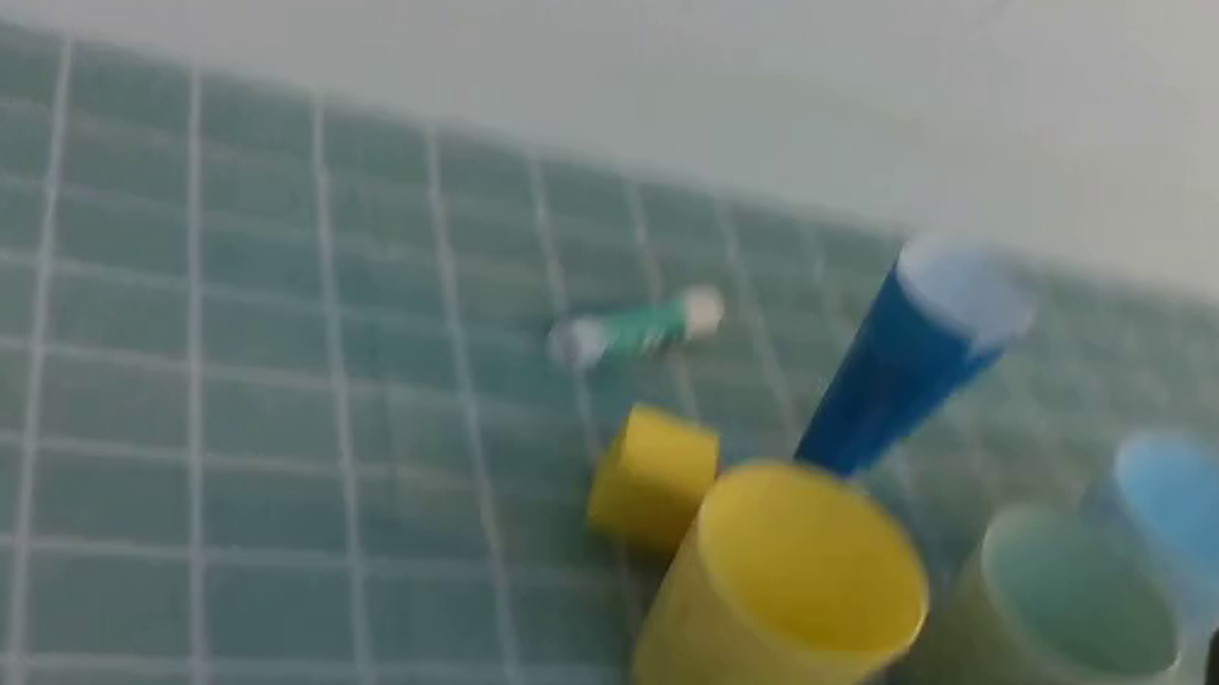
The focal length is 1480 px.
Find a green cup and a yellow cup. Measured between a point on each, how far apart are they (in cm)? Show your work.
Green cup: pixel (1054, 613), depth ≈ 53.5 cm
Yellow cup: pixel (793, 593), depth ≈ 49.4 cm
Offset across the image ≈ 9.6 cm
Depth offset = 53.5 - 49.4 = 4.1 cm
Straight-line distance = √(offset across the image² + depth offset²) = √(9.6² + 4.1²) = 10.4 cm
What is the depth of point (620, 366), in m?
0.593
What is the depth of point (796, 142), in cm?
71.0
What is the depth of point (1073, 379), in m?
0.749
